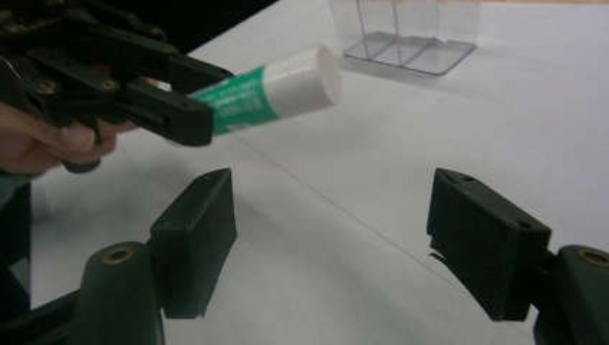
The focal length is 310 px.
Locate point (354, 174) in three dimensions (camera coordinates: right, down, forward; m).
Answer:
(0.035, 0.002, 0.221)

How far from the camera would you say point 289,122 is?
29.2 centimetres

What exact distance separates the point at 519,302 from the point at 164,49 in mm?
188

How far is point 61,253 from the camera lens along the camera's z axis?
0.259 metres

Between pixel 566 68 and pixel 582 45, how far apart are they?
33 mm

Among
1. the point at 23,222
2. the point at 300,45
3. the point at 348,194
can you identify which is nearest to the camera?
the point at 348,194

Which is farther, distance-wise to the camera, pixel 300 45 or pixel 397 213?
pixel 300 45

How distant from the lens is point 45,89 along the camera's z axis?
131 mm

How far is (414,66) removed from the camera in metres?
0.283

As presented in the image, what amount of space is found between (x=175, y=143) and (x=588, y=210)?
20.7cm

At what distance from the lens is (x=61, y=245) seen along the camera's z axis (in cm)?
26.7

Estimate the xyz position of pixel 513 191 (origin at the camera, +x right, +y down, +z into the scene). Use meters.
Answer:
(0.117, 0.011, 0.174)

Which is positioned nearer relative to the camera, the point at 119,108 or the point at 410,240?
the point at 119,108

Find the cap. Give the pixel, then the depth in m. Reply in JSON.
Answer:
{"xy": [316, 75], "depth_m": 0.128}

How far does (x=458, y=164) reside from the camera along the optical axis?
0.198 metres

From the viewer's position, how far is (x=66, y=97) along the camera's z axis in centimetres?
13.7

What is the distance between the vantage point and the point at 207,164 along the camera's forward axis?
285 mm

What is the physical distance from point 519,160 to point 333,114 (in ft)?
0.476
